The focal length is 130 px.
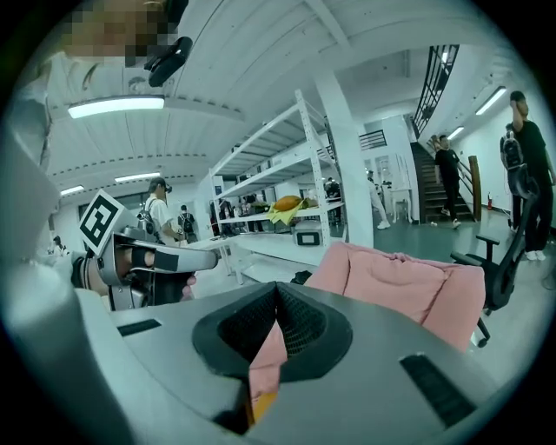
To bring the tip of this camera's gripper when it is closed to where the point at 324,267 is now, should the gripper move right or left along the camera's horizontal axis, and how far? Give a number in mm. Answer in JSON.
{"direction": "right", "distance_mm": 221}

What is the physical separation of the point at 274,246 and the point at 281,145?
48.86 inches

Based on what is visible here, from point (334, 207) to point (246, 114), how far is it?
222.1 cm

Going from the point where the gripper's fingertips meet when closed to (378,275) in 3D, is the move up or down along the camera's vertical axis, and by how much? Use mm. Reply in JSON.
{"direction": "down", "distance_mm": 149}

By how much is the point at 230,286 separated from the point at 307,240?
4.718 feet

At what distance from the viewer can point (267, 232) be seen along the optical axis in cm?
218.3

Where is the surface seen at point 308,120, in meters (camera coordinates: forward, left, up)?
(0.796, -0.218, 0.715)

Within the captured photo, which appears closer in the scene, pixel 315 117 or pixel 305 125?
pixel 305 125

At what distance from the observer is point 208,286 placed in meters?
1.879

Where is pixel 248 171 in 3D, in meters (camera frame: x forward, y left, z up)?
(2.363, 0.560, 0.914)

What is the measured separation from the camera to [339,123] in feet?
3.339

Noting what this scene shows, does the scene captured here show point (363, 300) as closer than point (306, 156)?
Yes

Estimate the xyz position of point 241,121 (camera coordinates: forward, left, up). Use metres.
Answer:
(1.890, 0.641, 1.692)

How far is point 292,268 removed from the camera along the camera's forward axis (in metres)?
1.799

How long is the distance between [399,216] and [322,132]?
2626mm

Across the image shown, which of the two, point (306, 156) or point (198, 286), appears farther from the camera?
point (198, 286)

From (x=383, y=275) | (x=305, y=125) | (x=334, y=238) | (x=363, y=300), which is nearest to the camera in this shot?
(x=383, y=275)

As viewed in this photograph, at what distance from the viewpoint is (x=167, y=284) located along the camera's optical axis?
0.121 m

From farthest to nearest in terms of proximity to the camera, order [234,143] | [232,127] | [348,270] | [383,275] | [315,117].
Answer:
[234,143]
[232,127]
[315,117]
[348,270]
[383,275]

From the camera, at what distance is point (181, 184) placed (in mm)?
4016

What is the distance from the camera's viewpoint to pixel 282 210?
1.103 metres

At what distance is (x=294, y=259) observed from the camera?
1147 millimetres

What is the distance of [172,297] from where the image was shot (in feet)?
0.402

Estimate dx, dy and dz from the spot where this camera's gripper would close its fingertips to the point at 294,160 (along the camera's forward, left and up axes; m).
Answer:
(0.837, -0.132, 0.507)

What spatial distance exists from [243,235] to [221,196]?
814mm

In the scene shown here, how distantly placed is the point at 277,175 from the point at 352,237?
0.992m

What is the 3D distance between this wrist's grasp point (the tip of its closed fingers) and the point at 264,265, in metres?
2.044
